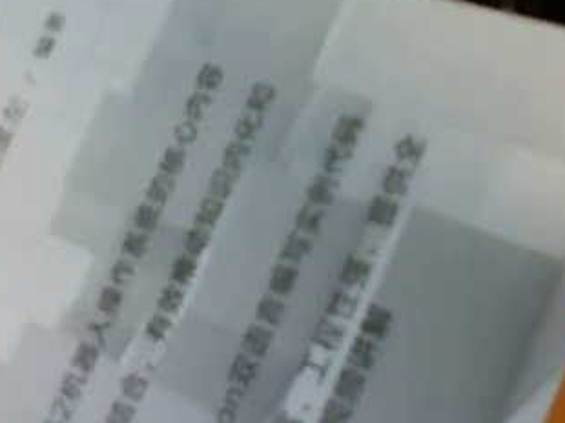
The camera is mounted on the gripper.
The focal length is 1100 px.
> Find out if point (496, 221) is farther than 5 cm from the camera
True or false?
True.
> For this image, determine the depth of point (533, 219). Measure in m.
About 0.120 m.
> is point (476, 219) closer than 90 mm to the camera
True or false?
False.
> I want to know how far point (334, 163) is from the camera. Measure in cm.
About 13.0 cm.
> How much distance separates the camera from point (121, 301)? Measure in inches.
About 5.3 in.
